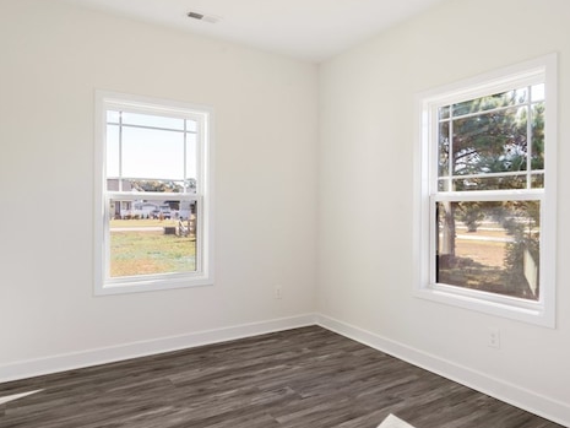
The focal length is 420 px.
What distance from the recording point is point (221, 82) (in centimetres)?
401

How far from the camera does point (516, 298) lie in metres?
2.95

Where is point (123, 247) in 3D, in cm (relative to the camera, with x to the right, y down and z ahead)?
(-140, 29, 362)

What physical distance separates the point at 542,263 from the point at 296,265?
236cm

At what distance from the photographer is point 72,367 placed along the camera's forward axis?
3.27 metres

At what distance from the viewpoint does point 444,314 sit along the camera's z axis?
3.31m

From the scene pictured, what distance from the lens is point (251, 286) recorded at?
4221 mm

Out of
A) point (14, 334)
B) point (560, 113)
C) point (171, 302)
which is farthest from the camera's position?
point (171, 302)

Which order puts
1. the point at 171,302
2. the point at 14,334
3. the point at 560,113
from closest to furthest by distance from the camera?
1. the point at 560,113
2. the point at 14,334
3. the point at 171,302

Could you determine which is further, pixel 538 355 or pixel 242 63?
pixel 242 63

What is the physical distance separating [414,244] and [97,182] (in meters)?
2.65

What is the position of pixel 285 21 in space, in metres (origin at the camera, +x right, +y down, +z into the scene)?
(0.00, -1.63, 3.60)

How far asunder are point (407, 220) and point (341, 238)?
89cm

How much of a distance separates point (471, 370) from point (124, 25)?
383cm

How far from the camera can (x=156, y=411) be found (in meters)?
2.62

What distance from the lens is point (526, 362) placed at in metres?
2.77

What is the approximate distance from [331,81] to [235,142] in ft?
4.07

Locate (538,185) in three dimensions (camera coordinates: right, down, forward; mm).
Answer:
(1657, -184, 2824)

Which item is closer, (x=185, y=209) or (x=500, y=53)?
(x=500, y=53)

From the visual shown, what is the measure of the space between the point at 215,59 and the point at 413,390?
326 centimetres

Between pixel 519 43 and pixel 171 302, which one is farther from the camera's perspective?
pixel 171 302

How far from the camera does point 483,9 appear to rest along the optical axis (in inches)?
119

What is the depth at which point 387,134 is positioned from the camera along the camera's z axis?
12.4ft
